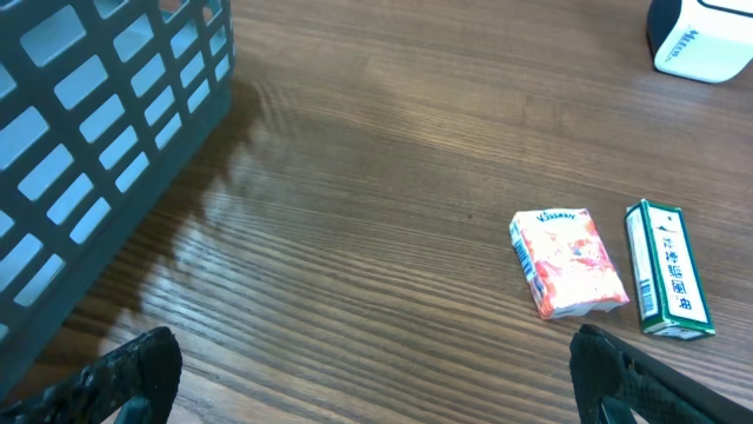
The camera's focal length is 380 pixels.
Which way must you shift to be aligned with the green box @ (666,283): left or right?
right

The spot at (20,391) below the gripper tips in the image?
yes

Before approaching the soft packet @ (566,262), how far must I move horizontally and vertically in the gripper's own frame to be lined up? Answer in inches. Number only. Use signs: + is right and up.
[4.8, -2.5]

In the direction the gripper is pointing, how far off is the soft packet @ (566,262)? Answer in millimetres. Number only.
137

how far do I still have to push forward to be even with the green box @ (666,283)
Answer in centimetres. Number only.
13.2

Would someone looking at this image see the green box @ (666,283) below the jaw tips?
no

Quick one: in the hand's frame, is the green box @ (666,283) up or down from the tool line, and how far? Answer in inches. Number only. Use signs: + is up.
-3.1

